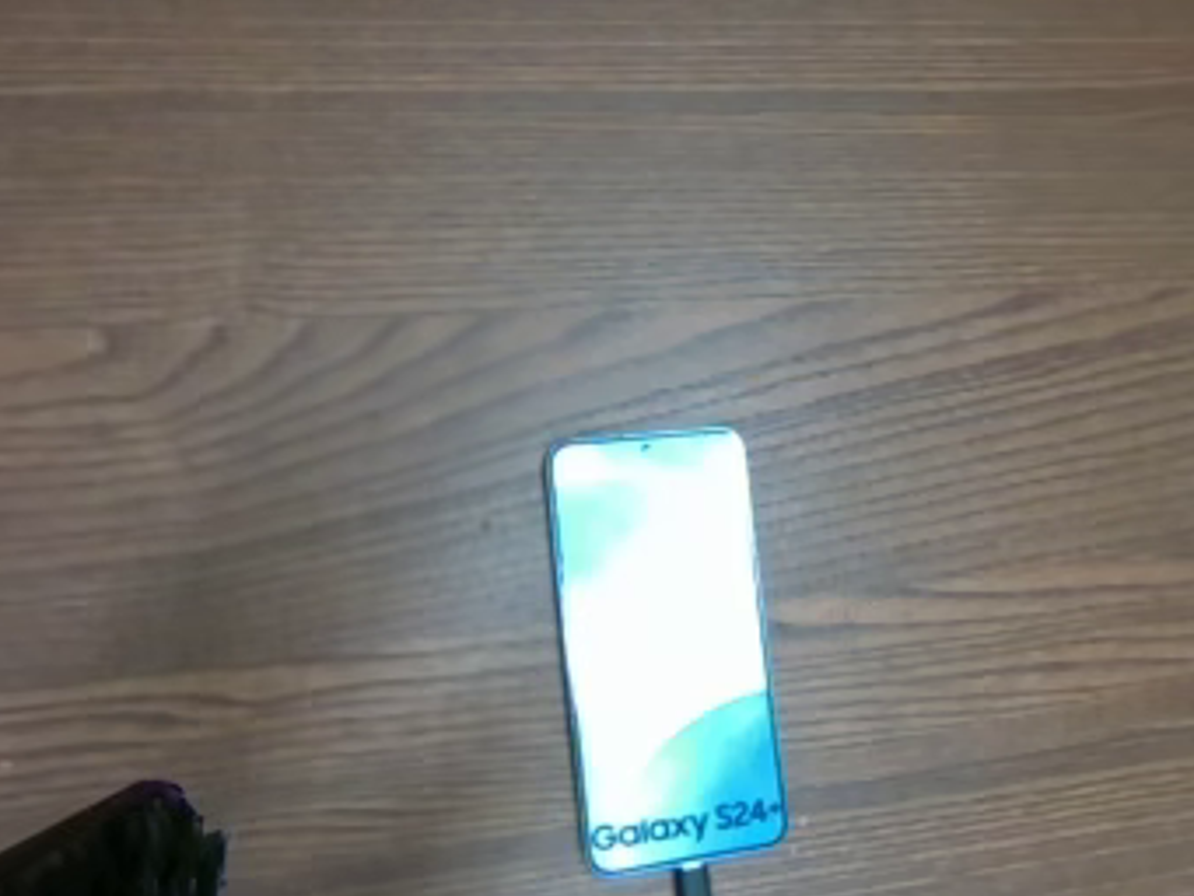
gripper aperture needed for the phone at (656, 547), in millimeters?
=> 74 mm.
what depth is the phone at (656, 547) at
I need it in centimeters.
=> 42.8 cm.
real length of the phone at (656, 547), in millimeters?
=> 158 mm.
